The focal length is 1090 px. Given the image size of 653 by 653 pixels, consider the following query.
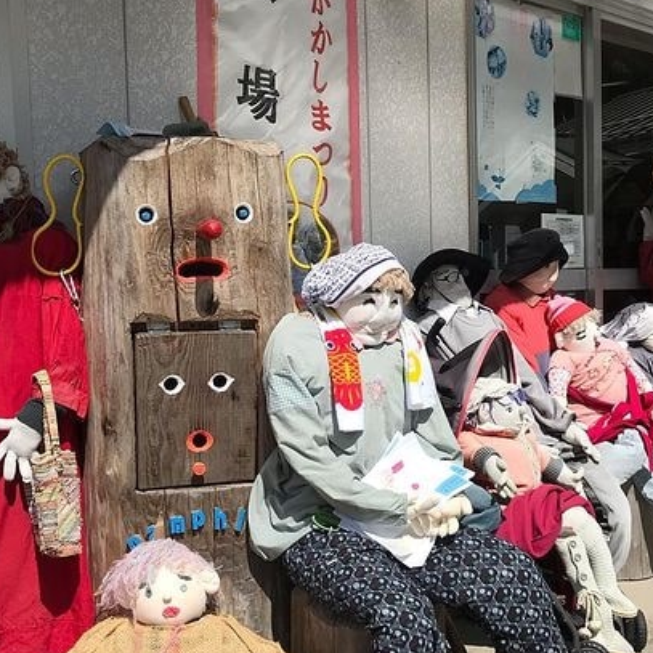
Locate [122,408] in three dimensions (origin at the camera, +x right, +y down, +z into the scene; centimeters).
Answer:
(-58, 23, 311)

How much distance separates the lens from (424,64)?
461cm

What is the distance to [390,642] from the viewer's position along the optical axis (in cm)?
274

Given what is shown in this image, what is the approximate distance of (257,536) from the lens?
123 inches

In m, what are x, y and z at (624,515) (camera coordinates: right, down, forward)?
(1.19, 0.76, 4.28)

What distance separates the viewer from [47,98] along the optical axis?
3.38m

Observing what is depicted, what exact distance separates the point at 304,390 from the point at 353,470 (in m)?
0.30

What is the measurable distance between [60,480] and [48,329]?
44cm

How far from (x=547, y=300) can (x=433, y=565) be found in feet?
6.64

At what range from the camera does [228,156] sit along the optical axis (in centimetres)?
321

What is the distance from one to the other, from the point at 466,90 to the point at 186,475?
2.44 meters

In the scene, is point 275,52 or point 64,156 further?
point 275,52

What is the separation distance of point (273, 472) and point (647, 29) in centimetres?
398

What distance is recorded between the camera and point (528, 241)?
4654mm

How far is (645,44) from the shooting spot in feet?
20.0

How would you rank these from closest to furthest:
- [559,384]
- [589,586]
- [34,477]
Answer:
[34,477], [589,586], [559,384]

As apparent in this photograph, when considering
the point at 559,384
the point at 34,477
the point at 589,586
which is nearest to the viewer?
the point at 34,477

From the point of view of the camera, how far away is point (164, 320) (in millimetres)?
3134

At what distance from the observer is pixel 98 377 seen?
3.15 meters

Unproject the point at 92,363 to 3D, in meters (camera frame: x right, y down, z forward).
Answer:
(-0.68, 0.11, 3.18)

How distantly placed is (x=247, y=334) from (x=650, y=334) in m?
2.71

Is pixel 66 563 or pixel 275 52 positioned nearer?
pixel 66 563
